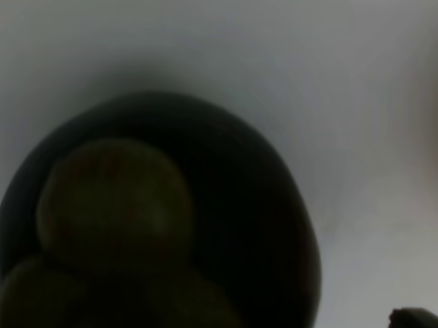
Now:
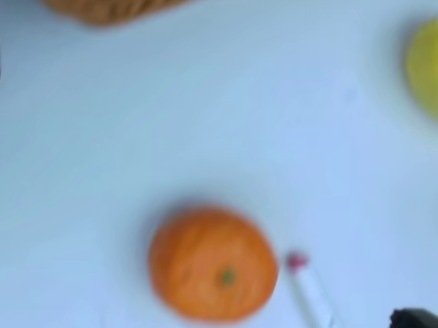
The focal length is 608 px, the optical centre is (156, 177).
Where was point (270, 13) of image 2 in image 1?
out of view
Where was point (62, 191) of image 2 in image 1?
out of view
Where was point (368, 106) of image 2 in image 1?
out of view
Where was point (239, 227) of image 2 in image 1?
out of view
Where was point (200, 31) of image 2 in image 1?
out of view
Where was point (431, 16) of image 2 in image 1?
out of view
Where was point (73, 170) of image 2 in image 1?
out of view
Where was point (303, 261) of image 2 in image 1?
out of view
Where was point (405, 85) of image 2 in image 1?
out of view
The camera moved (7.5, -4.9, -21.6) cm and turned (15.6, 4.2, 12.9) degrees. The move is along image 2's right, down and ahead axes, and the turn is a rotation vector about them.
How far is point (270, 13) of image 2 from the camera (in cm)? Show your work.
Same point in image 1: out of view, so can't triangulate
Estimated depth ≈ 38.2 cm
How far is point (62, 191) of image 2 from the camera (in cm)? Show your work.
Same point in image 1: out of view, so can't triangulate
Estimated depth ≈ 36.7 cm
